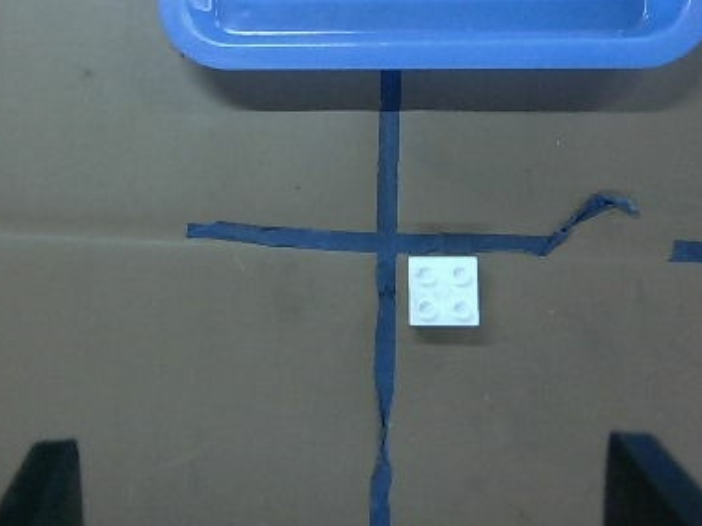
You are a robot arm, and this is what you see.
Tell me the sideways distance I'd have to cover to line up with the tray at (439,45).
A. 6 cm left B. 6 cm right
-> B
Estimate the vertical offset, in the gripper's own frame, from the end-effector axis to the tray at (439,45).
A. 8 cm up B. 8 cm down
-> A
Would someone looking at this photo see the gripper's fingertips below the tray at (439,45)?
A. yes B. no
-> A
